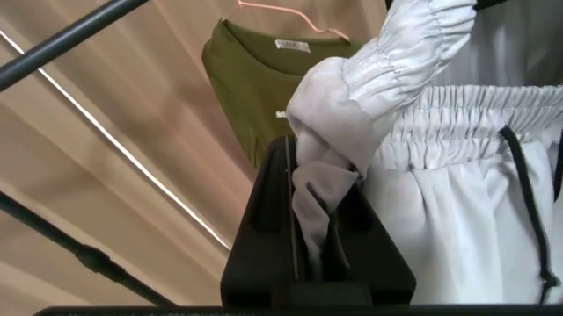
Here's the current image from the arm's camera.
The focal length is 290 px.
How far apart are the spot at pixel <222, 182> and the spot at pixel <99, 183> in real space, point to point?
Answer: 28.3 cm
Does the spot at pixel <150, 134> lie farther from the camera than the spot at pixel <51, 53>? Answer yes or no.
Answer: Yes
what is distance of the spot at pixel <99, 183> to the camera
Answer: 64.0 cm
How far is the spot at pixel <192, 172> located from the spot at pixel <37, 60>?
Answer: 38.8 cm
